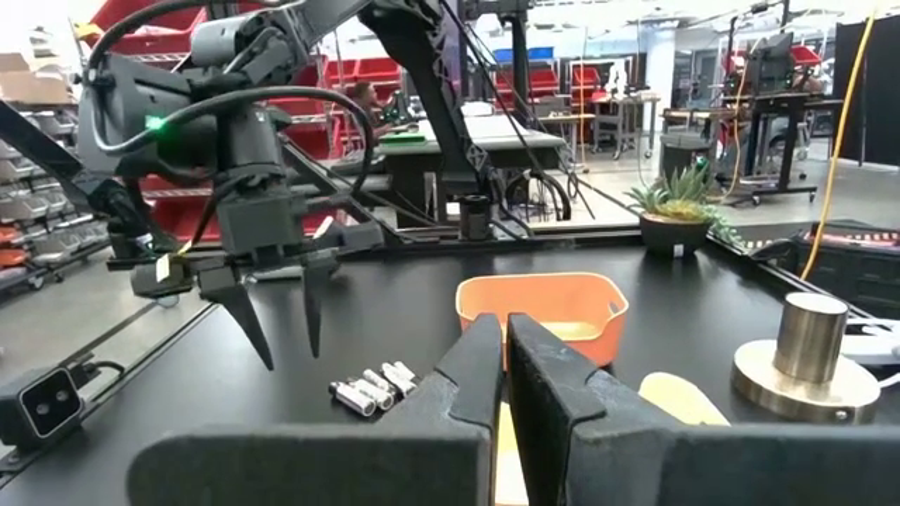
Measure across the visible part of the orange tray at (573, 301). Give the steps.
Real size: about 17.3 cm
Edges: (458, 292), (623, 324)
Apparent size = sqrt((623 - 458)^2 + (324 - 292)^2) = 168 px
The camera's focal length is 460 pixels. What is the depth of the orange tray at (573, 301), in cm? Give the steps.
Distance = focal length * real size / apparent size = 460 * 17.3 / 168 = 47.4 cm
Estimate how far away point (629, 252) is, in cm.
75.7
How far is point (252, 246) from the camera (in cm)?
32.7
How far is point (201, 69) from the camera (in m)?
0.325
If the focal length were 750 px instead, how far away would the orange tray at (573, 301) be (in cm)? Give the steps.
Distance = focal length * real size / apparent size = 750 * 17.3 / 168 = 77.2 cm
